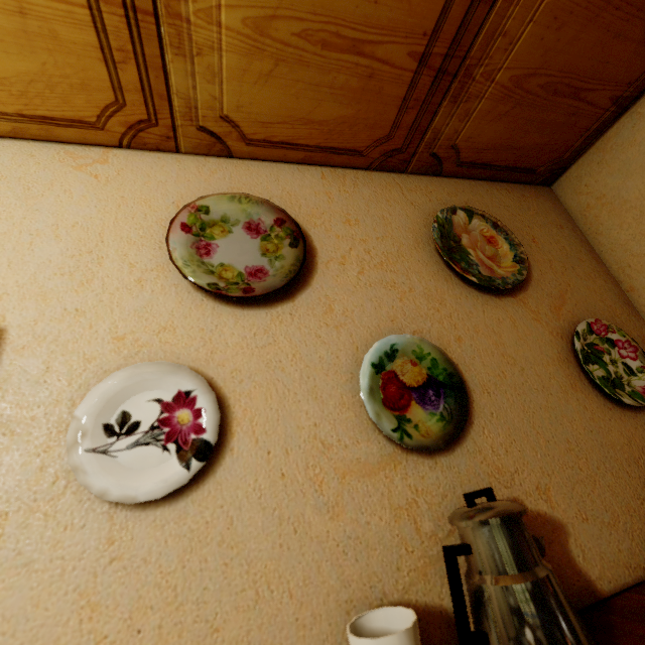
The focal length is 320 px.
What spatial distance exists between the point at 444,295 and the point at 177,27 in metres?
1.00

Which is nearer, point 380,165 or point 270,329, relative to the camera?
point 270,329

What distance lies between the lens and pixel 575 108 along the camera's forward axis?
1.19 metres

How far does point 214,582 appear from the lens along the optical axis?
57 cm

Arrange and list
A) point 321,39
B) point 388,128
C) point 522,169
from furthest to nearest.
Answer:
1. point 522,169
2. point 388,128
3. point 321,39

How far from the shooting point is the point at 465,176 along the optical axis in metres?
1.38

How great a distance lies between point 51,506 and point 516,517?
2.66ft

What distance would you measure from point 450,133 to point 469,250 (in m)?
0.44

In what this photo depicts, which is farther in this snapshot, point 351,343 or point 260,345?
point 351,343

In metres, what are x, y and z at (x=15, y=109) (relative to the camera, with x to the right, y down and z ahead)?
(-0.82, -0.57, 0.86)

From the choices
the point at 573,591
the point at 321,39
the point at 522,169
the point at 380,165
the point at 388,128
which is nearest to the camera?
the point at 573,591

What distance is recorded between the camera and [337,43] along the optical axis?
0.87 m

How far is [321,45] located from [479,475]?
1.18 meters

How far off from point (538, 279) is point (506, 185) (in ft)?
1.71

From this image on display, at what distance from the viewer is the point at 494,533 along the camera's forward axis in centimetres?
55

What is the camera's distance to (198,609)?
0.55 meters

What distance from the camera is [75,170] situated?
92cm

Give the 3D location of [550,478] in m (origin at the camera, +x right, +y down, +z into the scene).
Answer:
(0.58, 0.40, 0.83)

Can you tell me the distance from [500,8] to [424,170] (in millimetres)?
501

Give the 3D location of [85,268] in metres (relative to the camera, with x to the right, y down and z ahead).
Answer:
(-0.58, -0.13, 0.79)

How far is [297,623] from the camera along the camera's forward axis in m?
0.58

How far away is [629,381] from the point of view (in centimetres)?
104

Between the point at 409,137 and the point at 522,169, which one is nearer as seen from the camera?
the point at 409,137
